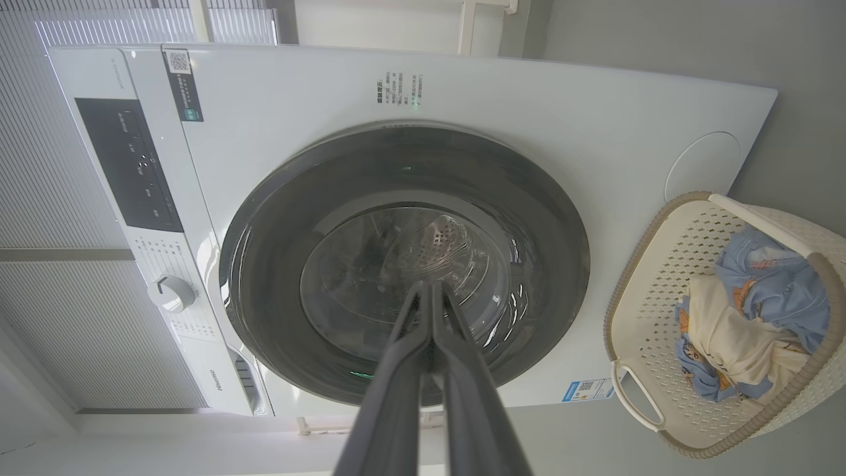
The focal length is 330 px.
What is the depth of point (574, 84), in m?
0.35
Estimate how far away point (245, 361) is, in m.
0.54
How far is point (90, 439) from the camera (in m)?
1.96
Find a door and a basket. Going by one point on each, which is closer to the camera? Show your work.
Door: pixel (265, 218), depth: about 35.0 cm
Basket: pixel (661, 277), depth: about 48.6 cm
Compare the depths: 35.0 < 48.6
Closer: door
